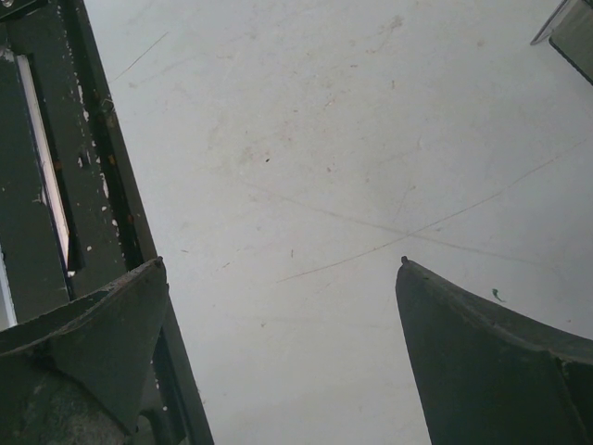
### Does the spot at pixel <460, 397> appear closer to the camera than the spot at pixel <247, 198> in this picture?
yes

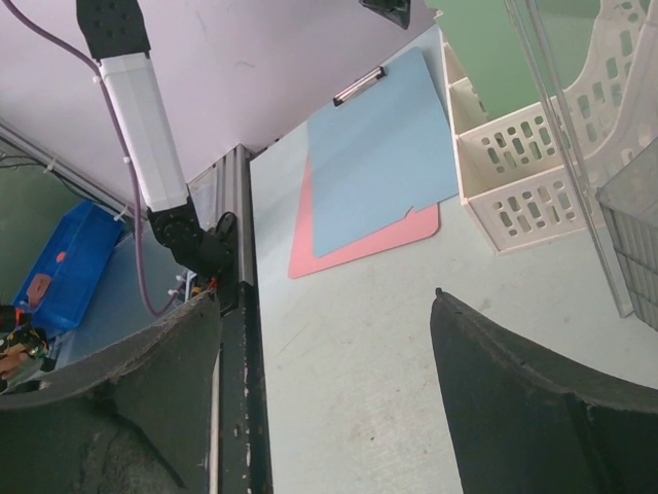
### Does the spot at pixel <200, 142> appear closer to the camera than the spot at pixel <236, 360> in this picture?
no

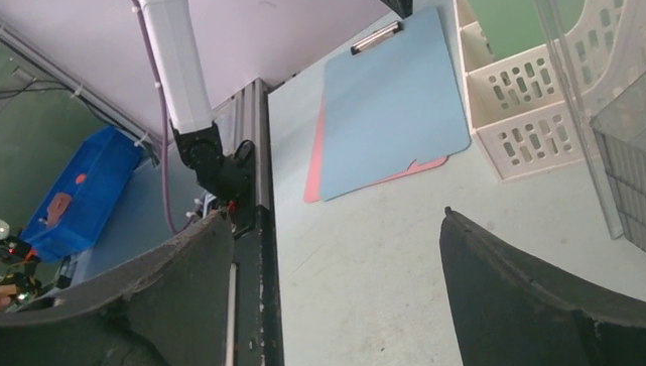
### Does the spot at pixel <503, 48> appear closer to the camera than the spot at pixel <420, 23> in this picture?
yes

